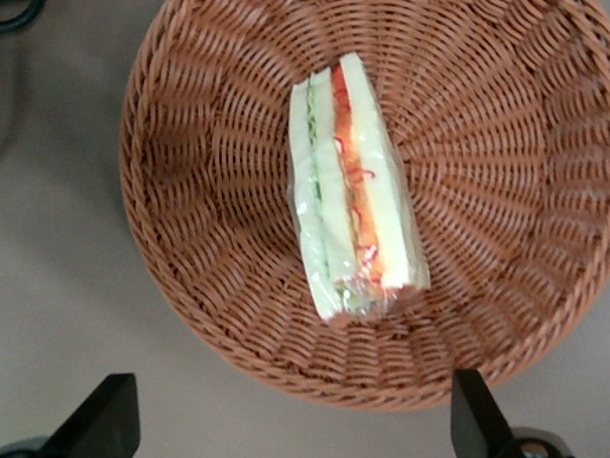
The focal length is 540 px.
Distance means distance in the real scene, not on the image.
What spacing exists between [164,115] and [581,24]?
0.780 ft

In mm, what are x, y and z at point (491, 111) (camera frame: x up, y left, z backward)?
(71, -113, -313)

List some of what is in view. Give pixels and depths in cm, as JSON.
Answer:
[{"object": "basket", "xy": [527, 29], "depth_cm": 29.1}, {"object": "sandwich", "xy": [350, 197], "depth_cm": 26.1}]

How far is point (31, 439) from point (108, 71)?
284mm

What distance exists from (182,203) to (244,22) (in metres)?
0.117

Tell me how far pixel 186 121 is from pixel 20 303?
0.640 feet

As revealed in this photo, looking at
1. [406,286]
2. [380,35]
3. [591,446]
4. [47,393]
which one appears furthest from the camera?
[47,393]

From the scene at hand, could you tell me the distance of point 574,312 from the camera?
295mm

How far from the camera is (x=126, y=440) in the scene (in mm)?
149

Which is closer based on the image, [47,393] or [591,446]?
[591,446]

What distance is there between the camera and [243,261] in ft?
1.205

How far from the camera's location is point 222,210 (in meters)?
0.363

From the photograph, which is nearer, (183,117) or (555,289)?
(555,289)

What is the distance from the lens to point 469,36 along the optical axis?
31.0 cm

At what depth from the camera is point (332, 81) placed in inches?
12.07

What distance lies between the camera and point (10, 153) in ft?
1.279

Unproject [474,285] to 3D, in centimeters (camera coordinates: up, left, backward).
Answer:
(-3.7, -11.1, -34.4)

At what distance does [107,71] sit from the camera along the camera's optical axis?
36.6cm
